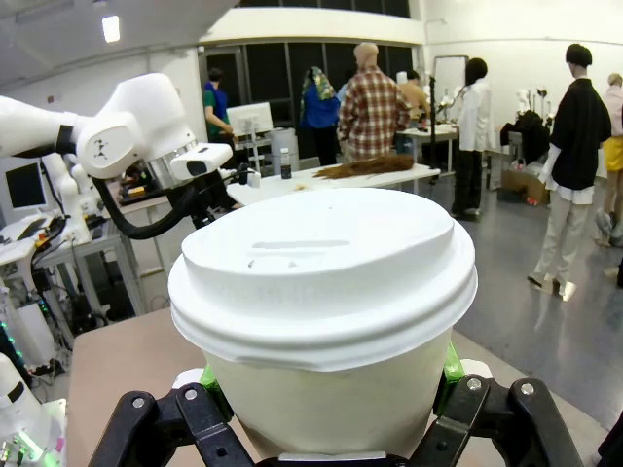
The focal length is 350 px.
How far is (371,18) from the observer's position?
623.7 cm

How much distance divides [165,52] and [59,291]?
5041mm

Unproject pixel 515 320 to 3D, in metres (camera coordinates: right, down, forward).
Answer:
(1.348, 0.528, 2.043)

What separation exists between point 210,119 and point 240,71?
8.336 ft

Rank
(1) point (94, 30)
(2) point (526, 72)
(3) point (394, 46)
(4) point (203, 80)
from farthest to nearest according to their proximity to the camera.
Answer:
(3) point (394, 46), (4) point (203, 80), (2) point (526, 72), (1) point (94, 30)

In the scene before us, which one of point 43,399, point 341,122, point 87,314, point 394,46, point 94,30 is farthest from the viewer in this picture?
point 394,46

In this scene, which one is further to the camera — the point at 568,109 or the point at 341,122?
the point at 341,122

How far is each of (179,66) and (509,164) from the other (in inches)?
219.70

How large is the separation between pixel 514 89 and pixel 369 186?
4.71m

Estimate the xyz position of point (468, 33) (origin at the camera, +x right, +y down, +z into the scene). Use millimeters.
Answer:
(2802, -3690, 5139)

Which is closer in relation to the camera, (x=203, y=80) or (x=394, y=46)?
(x=203, y=80)

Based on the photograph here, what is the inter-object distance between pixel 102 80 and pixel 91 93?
0.29m

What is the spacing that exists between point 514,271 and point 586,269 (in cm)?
74.3

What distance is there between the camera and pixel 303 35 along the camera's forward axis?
5922mm

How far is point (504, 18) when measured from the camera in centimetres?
435.3

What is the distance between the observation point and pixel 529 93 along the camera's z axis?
4288 millimetres

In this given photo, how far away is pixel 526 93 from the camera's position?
13.932 feet

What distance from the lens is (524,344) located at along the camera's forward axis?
181.3 cm

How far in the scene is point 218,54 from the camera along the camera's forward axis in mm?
5674

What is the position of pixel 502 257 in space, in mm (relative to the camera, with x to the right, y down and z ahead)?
(1695, 148, 2838)

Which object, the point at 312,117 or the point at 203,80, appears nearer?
the point at 312,117

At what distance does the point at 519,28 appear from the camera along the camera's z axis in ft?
13.75

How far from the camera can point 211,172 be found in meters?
0.54
